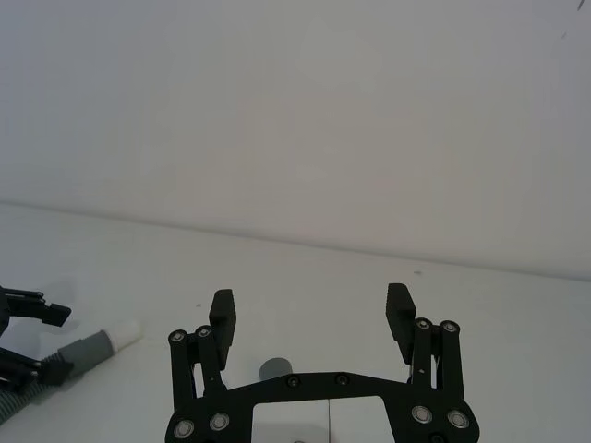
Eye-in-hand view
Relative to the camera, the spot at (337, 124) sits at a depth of 442 mm.
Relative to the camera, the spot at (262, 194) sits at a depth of 510 mm.
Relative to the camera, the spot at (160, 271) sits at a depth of 417 mm.
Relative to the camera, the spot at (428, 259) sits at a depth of 502 mm.
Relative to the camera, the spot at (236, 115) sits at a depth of 463 mm.
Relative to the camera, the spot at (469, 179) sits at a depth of 443 mm.
